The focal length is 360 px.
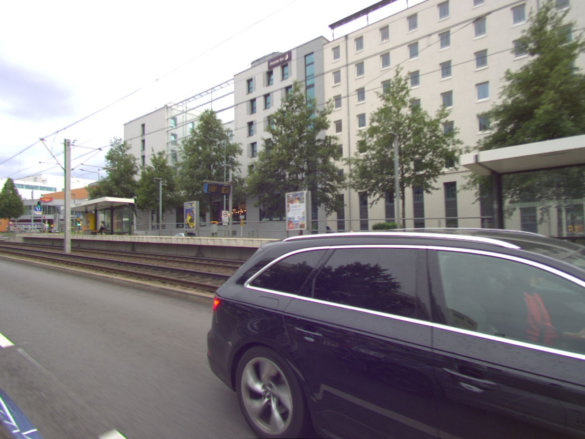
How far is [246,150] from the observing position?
159 ft

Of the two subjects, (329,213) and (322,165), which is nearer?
(329,213)

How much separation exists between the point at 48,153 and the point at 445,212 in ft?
101

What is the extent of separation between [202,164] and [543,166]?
115ft

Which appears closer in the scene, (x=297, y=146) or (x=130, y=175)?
(x=297, y=146)

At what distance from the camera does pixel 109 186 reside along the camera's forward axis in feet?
176

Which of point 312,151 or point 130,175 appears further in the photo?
point 130,175

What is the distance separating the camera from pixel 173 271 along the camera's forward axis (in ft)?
43.4

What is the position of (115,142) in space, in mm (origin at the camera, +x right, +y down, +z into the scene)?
(-29059, -12281, 59663)

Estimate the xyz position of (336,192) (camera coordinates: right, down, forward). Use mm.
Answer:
(3936, -2388, 32888)

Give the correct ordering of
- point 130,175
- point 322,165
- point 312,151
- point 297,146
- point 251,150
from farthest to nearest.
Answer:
point 130,175 → point 251,150 → point 322,165 → point 312,151 → point 297,146

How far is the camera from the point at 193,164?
1606 inches

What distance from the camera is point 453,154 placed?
2392cm

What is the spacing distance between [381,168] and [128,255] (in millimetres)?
17867

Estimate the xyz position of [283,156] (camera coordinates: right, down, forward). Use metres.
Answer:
(-0.72, -5.25, 31.12)

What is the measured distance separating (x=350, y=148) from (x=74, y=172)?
25.6m

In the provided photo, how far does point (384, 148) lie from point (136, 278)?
23.2 meters

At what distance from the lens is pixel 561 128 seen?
1835 centimetres

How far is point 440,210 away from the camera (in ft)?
107

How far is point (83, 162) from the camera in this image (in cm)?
2524

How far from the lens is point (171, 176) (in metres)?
49.5

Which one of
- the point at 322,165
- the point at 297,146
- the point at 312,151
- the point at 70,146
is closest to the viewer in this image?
the point at 70,146

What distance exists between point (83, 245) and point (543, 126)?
35270mm
